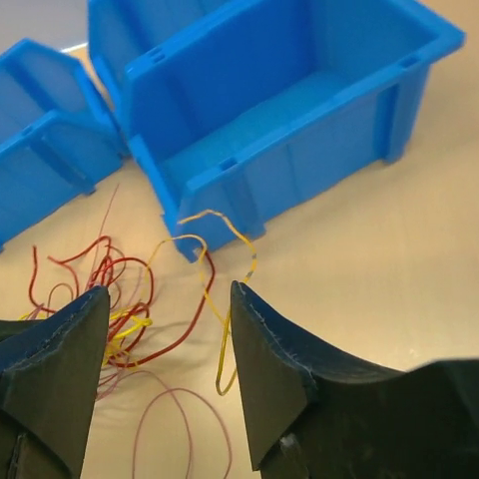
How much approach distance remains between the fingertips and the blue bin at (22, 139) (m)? 0.225 m
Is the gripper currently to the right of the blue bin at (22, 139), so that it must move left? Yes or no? yes
